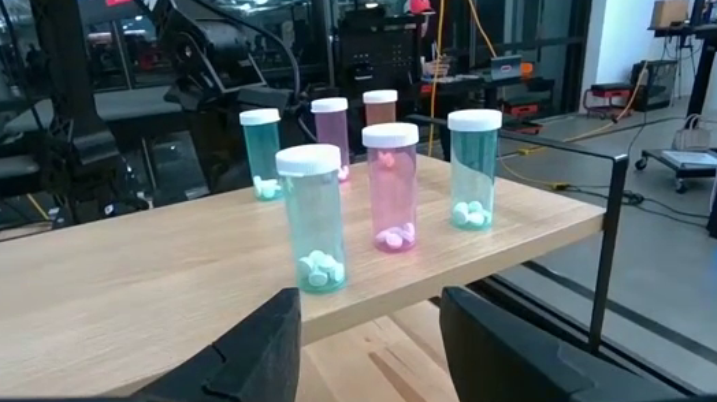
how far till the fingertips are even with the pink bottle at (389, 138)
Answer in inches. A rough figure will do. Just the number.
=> 4
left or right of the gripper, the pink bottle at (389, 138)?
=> right
